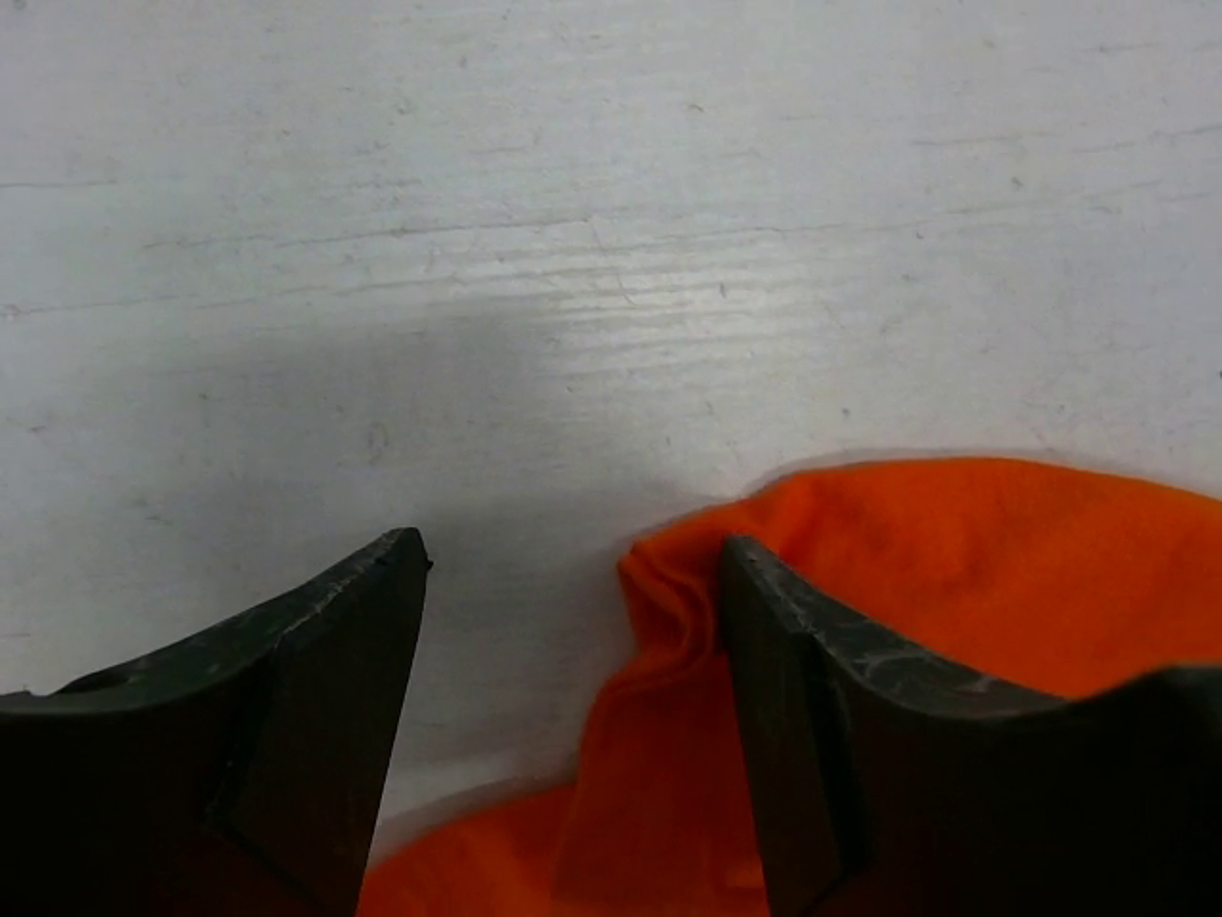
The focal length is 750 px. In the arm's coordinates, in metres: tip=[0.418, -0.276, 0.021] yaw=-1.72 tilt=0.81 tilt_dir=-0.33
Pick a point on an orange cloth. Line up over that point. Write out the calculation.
Orange cloth: at (1062, 581)
Spot straight below the gripper: (565, 545)
Offset right in the picture ≈ 0.104 m
Offset up in the picture ≈ -0.009 m
Picture right, in the arm's axes = (cos(yaw), sin(yaw)) = (cos(-1.72), sin(-1.72)) = (-0.149, -0.989)
Picture up, in the arm's axes = (-sin(yaw), cos(yaw)) = (0.989, -0.149)
Move = offset right × picture right + offset up × picture up = 0.104 × (-0.149, -0.989) + (-0.009) × (0.989, -0.149) = (-0.024, -0.102) m
New position = tip + move = (0.418, -0.276) + (-0.024, -0.102) = (0.394, -0.378) m
Length of the move = √((-0.024)² + (-0.102)²) = 0.105 m
Already lined up (within 0.02 m)? 0.105 ≥ 0.02, so no
